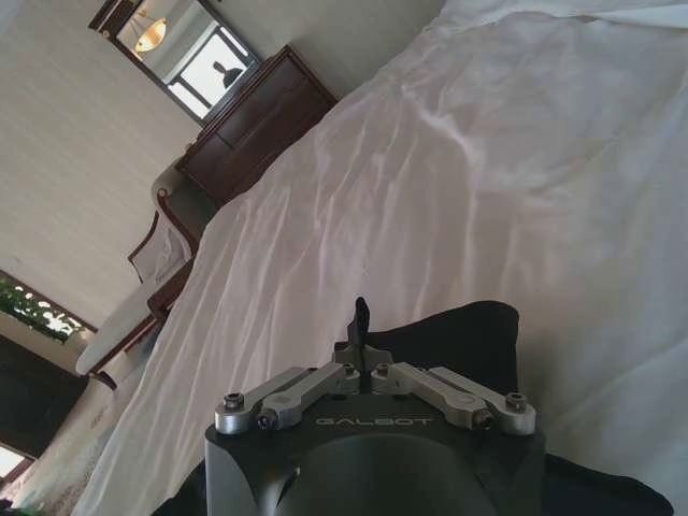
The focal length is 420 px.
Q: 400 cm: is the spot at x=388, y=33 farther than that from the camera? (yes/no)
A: No
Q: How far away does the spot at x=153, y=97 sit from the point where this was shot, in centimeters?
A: 315.6
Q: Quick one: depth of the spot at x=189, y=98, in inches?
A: 123.9
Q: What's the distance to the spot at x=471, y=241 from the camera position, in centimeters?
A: 44.3
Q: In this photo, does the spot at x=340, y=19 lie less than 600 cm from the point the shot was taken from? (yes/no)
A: Yes
